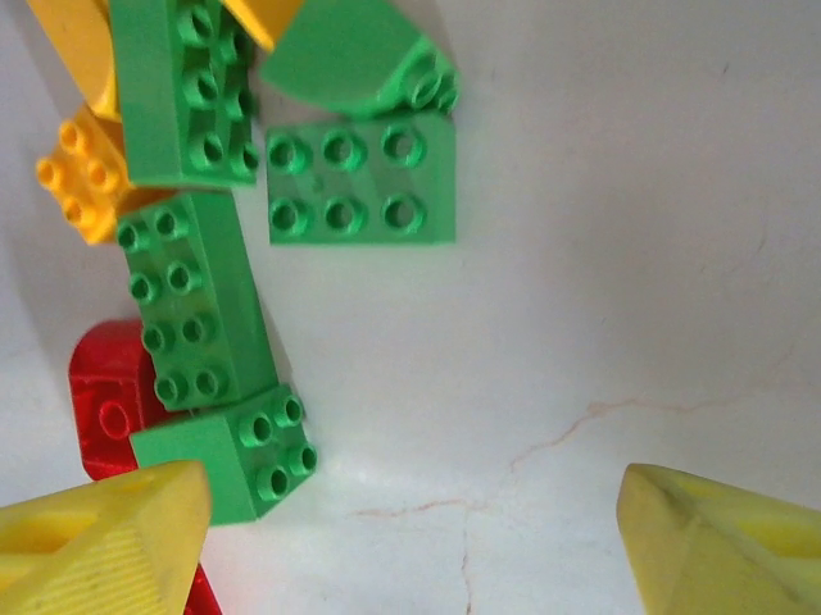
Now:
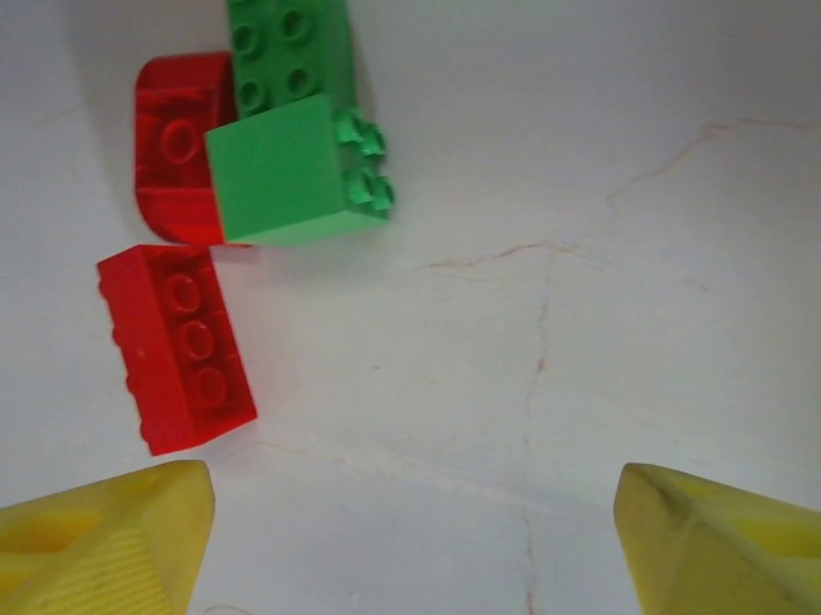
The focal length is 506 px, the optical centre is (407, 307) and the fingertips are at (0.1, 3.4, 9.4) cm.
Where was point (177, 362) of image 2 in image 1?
out of view
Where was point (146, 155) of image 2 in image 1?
[87, 431]
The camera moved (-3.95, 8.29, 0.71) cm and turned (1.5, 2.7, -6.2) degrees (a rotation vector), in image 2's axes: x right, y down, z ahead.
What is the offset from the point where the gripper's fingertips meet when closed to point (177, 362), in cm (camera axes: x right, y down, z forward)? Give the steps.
Match in image 1: out of view, so can't triangulate
Estimated depth ≈ 15.3 cm
Right of the camera = (x - centre x) · depth / focal length = (177 - 407) · 15.3 / 506 = -7.0 cm
Down from the camera = (y - centre y) · depth / focal length = (362 - 307) · 15.3 / 506 = 1.7 cm
From the fingertips = (right, down, depth) - fingertips = (-7.0, 1.7, 15.3) - (0.1, 3.4, 9.4) = (-7.1, -1.7, 5.9) cm
If I closed now, would that point be between the fingertips? no
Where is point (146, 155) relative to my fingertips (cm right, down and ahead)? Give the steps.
Match in image 1: (87, 431)
Lens distortion: small
With the camera's turn undone = (87, 431) rotated by (-1.5, -2.7, 6.2) degrees = (38, 411)
Shift in y = 411 - 155 = 256 px
Pixels from centre = 411 - 307 = 104 px
Depth = (focal length · move down - pixels from centre · move ahead) / shift = (506 · 8.29 - 104 · 0.71) / 256 = (4194.74 - 73.84) / 256 = 4120.9 / 256 = 16.1 cm
Right of the camera = (x - centre x) · depth / focal length = (146 - 407) · 16.1 / 506 = -8.3 cm
Down from the camera = (y - centre y) · depth / focal length = (155 - 307) · 16.1 / 506 = -4.8 cm
From the fingertips = (right, down, depth) - fingertips = (-8.3, -4.8, 16.1) - (0.1, 3.4, 9.4) = (-8.4, -8.2, 6.7) cm
If I closed now, would that point be between the fingertips? no
